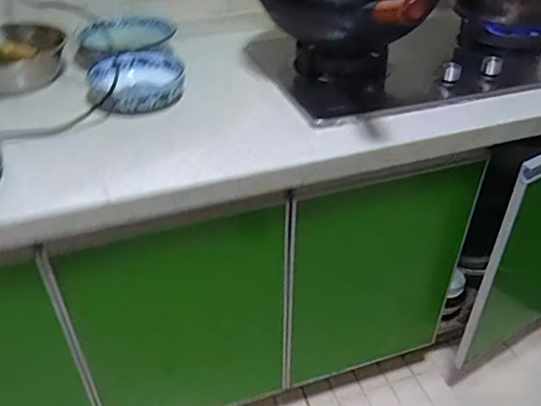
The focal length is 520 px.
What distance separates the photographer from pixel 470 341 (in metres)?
1.474

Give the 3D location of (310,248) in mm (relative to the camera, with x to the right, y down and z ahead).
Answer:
(87, 100, 1143)

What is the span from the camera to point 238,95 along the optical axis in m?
1.049

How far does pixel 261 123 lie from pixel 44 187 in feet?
1.229

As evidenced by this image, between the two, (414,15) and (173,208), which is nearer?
(414,15)

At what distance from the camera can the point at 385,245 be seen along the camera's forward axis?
1.183m

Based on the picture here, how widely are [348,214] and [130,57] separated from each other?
21.76 inches

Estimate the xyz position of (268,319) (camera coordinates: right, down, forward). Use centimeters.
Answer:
(-0.5, 29.9, 132.6)

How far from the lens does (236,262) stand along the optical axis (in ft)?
4.243

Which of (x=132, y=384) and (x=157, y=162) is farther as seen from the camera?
(x=132, y=384)

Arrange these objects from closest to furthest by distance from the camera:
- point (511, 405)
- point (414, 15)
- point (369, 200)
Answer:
point (414, 15), point (369, 200), point (511, 405)

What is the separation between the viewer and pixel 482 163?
1.032 m

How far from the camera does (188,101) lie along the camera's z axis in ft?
3.366

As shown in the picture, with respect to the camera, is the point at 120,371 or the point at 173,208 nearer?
the point at 173,208

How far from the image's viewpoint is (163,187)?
76.2 cm

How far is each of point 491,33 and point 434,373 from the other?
88.9 cm

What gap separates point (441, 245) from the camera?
1218mm

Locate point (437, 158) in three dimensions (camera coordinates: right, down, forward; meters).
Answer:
(0.304, -0.081, 0.943)

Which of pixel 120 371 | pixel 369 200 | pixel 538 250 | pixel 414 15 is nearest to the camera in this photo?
pixel 414 15

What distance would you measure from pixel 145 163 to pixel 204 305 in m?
0.605

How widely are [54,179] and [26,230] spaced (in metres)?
0.094

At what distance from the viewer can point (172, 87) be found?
947mm

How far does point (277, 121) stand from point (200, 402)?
2.543 ft
